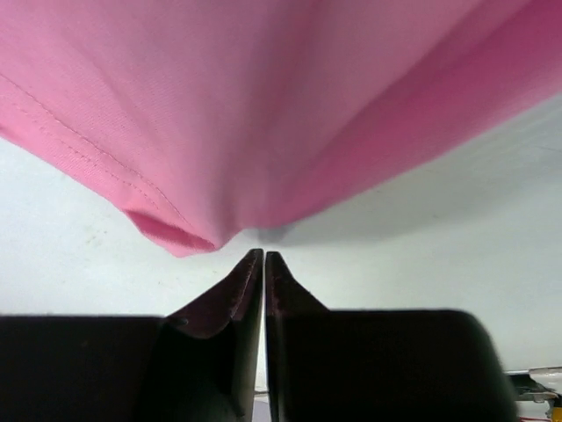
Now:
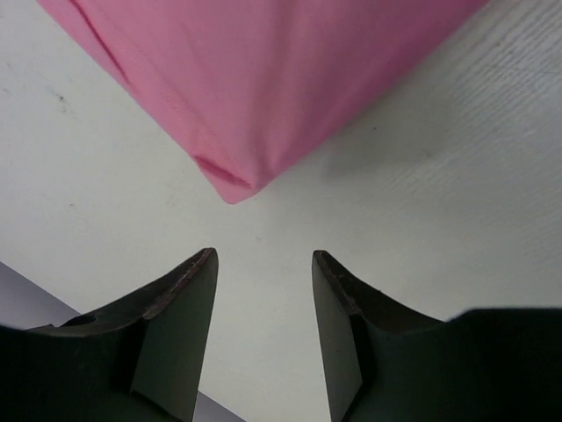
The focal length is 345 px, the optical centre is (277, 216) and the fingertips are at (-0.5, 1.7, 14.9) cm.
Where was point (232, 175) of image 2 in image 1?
[187, 233]
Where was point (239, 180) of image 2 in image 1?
[198, 240]
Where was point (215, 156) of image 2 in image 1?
[160, 212]
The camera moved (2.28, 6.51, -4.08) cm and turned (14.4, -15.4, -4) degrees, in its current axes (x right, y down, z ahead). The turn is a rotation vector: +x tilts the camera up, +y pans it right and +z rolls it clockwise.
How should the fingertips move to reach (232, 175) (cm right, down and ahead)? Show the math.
Match in image 1: (187, 233)
Lens distortion: small
With the camera's turn undone = (187, 233) rotated by (-14.4, 15.4, 4) degrees = (276, 318)
Shift in y = 318 - 175 = 143 px
Pixels from centre = 318 - 216 = 102 px
Depth = (focal length × move down - pixels from centre × move ahead) / shift = (345 × 6.51 - 102 × (-4.08)) / 143 = (2245.95 - (-416.16)) / 143 = 2662.11 / 143 = 18.6 cm
Right of the camera = (x - centre x) × depth / focal length = (232 - 277) × 18.6 / 345 = -2.4 cm
Down from the camera = (y - centre y) × depth / focal length = (175 - 216) × 18.6 / 345 = -2.2 cm
Offset = (right, down, depth) - fingertips = (-2.4, -2.2, 18.6) - (-0.5, 1.7, 14.9) = (-1.9, -3.9, 3.7) cm
Between the fingers? no
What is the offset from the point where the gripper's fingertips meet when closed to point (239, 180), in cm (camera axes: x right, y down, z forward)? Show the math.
Match in image 1: (198, 240)
Lens distortion: small
With the camera's turn undone = (198, 240) rotated by (-14.4, 15.4, 4) degrees = (286, 327)
Shift in y = 327 - 180 = 147 px
Pixels from centre = 327 - 216 = 111 px
Depth = (focal length × move down - pixels from centre × move ahead) / shift = (345 × 6.51 - 111 × (-4.08)) / 147 = (2245.95 - (-452.88)) / 147 = 2698.83 / 147 = 18.4 cm
Right of the camera = (x - centre x) × depth / focal length = (239 - 277) × 18.4 / 345 = -2.0 cm
Down from the camera = (y - centre y) × depth / focal length = (180 - 216) × 18.4 / 345 = -1.9 cm
Offset = (right, down, depth) - fingertips = (-2.0, -1.9, 18.4) - (-0.5, 1.7, 14.9) = (-1.5, -3.6, 3.5) cm
Between the fingers? no
